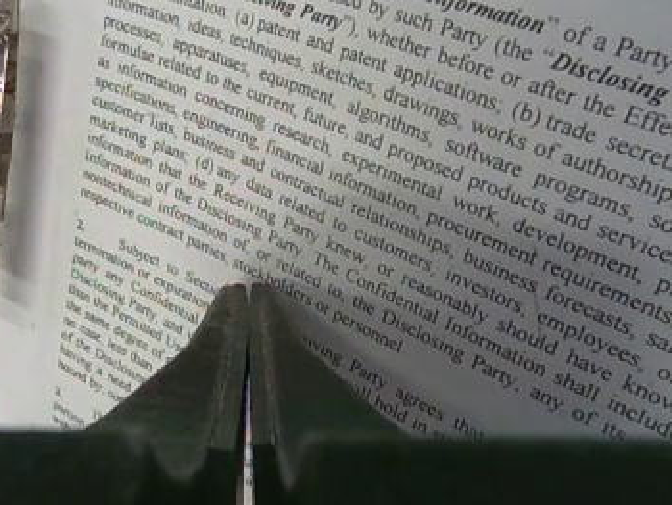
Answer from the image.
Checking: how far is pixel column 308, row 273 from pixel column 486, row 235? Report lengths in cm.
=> The distance is about 3.5 cm.
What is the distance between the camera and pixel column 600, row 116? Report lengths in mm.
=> I'd estimate 115 mm.
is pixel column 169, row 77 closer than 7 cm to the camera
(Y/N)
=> N
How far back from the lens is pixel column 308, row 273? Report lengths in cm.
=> The camera is 14.5 cm from pixel column 308, row 273.
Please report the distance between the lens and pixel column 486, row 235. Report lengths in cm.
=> Depth: 12.7 cm.
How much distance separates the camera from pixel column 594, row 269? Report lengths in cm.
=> Roughly 12.1 cm from the viewpoint.
